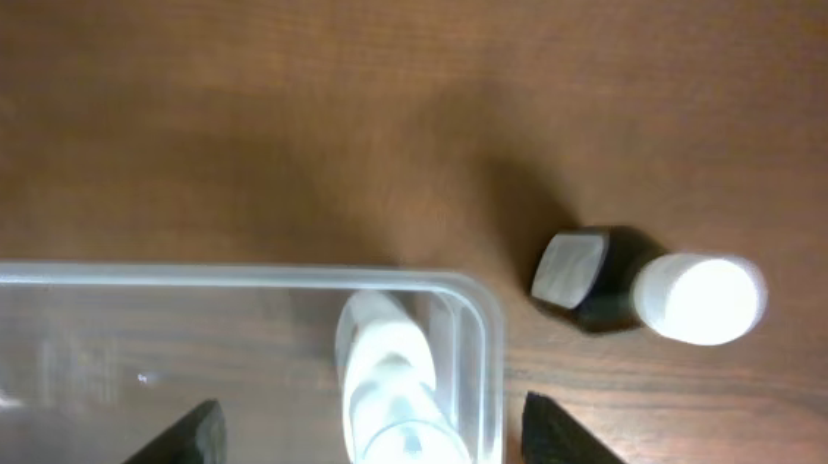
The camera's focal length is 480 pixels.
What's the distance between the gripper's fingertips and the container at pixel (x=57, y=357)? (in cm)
It measures 23.4 centimetres.
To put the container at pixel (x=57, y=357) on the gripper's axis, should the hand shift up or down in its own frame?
For pointing at the container at pixel (x=57, y=357), the required vertical shift in gripper coordinates is down.
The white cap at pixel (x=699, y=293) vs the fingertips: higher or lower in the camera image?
In the camera image, the white cap at pixel (x=699, y=293) appears higher than the fingertips.
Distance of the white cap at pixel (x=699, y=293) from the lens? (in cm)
It's roughly 15.5 centimetres from the lens.
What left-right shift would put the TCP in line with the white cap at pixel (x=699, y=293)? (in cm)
For the white cap at pixel (x=699, y=293): 11.3 centimetres to the right.
